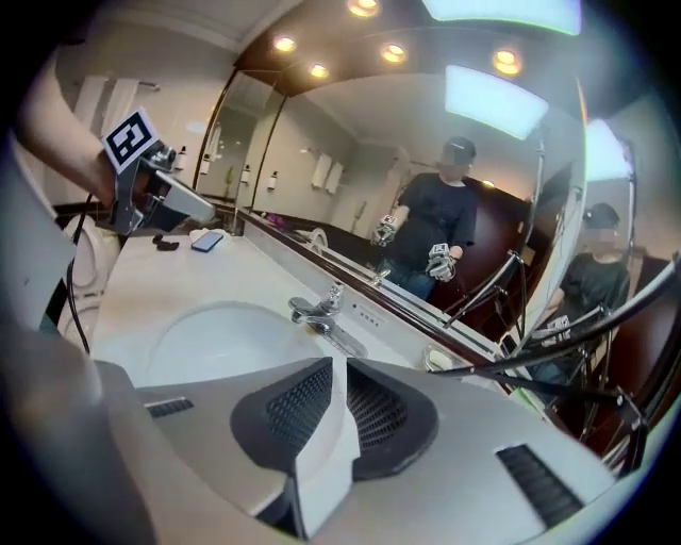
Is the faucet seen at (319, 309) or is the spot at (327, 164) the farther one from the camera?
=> spot at (327, 164)
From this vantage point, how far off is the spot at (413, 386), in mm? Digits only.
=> 64
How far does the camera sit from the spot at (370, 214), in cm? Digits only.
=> 188.4
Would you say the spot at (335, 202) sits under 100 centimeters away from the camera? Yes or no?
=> no
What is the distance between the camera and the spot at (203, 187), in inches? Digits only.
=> 40.6
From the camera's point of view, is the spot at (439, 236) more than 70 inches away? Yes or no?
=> no
